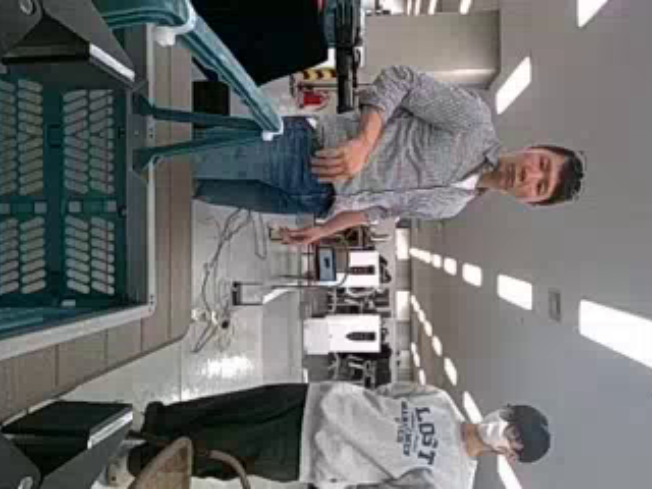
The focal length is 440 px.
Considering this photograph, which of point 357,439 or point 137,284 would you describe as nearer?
point 137,284

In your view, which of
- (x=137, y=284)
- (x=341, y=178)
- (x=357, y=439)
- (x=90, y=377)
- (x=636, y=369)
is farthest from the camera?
(x=636, y=369)

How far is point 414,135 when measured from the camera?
4.267 feet

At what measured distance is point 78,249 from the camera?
37.3cm

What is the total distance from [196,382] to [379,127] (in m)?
2.066

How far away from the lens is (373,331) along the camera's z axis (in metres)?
6.189

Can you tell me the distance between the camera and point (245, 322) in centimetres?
350.7

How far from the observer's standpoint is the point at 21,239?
38.2cm

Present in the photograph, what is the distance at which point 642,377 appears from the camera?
2.481 m

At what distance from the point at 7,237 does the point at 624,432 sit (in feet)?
10.913

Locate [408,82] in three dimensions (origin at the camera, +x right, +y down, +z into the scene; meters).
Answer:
(0.233, -0.458, 1.232)

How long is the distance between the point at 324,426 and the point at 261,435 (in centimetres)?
24.5

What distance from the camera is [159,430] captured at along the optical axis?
72.24 inches

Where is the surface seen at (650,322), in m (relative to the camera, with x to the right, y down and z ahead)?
(1.861, 0.450, 2.418)

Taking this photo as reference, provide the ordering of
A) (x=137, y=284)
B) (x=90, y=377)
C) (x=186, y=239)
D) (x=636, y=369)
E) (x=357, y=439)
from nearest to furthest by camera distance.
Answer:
1. (x=137, y=284)
2. (x=90, y=377)
3. (x=186, y=239)
4. (x=357, y=439)
5. (x=636, y=369)

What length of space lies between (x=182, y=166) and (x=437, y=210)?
89.3cm

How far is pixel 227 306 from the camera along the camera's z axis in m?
3.159

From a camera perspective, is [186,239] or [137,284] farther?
[186,239]

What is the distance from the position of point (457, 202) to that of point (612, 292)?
6.646 feet

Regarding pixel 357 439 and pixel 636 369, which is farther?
pixel 636 369

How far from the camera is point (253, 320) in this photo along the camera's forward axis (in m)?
3.686

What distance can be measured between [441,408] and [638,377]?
5.220ft

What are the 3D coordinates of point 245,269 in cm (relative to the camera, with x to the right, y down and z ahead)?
(-63.3, 20.2, 353.4)
